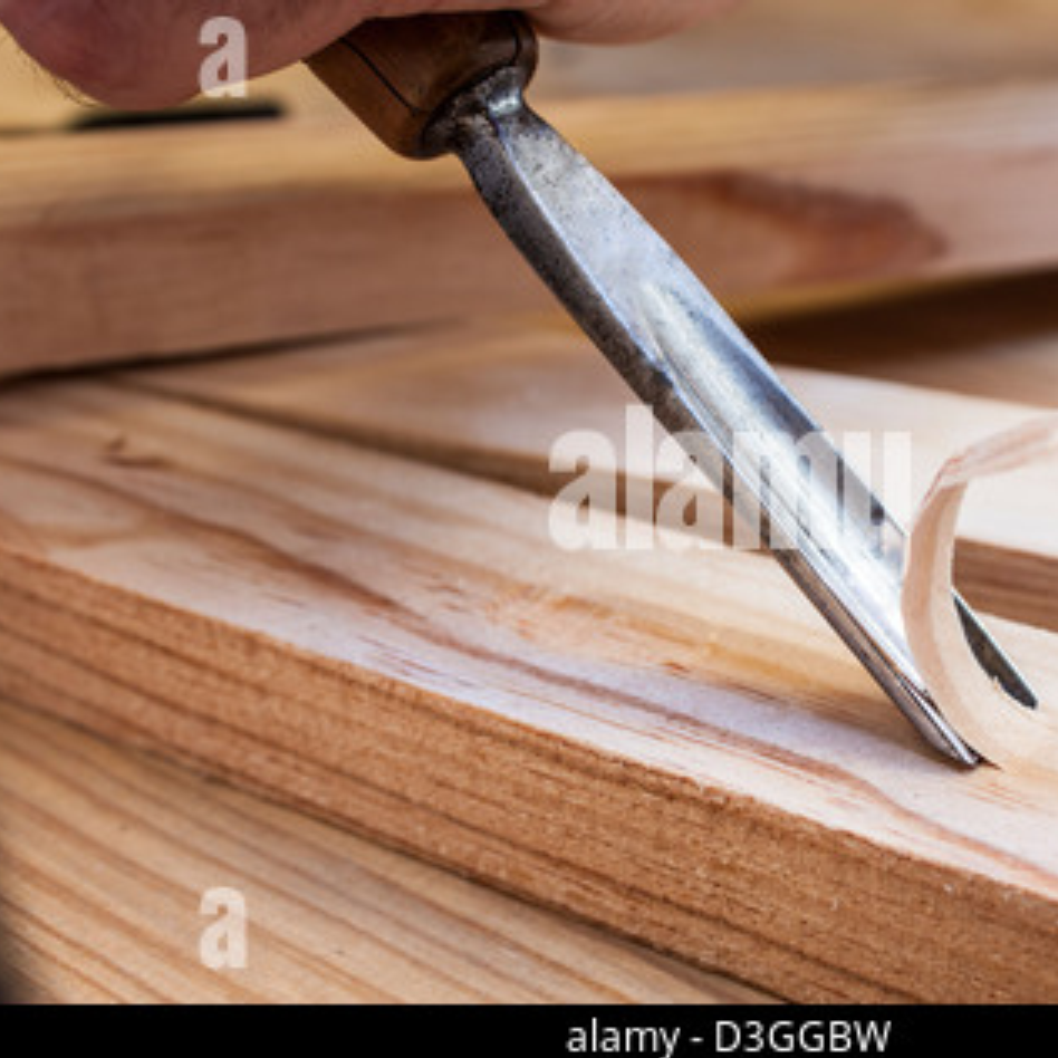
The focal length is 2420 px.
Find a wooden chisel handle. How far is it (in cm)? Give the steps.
Pixel: (420, 68)
Edge pixels: (333, 92), (534, 35)
Size in the image = √((534 - 333)² + (92 - 35)²) = 209 px
Real size ≈ 3.0 cm
Distance from the camera = focal length × real size / size in the image = 2420 × 3.0 / 209 = 34.7 cm
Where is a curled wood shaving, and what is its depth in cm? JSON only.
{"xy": [935, 564], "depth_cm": 30.6}
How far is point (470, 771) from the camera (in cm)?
33.8
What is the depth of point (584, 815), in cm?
33.0
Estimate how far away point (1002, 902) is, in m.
0.301
